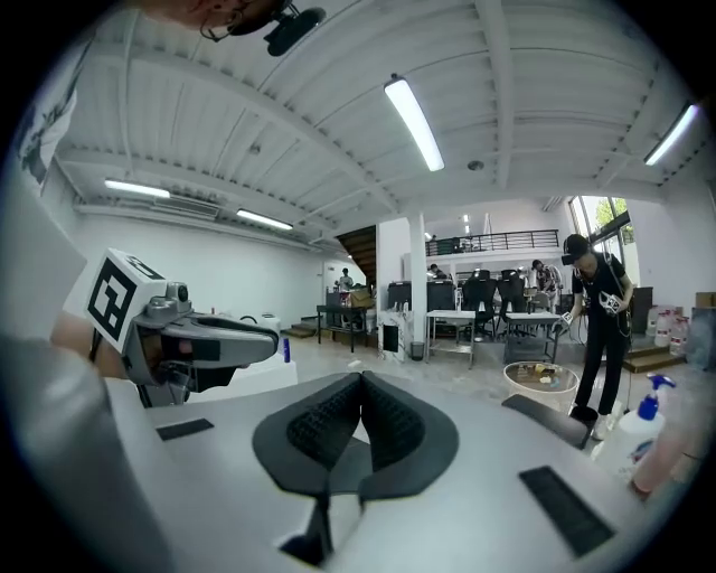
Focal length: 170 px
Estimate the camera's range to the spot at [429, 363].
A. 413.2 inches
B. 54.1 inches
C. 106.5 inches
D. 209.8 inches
C. 106.5 inches
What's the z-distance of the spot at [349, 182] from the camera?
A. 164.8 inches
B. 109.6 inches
B. 109.6 inches
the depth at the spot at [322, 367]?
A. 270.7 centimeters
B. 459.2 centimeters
A. 270.7 centimeters
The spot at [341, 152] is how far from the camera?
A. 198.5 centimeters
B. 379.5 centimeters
A. 198.5 centimeters
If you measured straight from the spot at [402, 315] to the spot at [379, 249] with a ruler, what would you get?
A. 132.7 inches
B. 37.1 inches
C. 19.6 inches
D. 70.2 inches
D. 70.2 inches
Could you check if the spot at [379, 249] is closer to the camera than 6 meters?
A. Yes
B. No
A. Yes
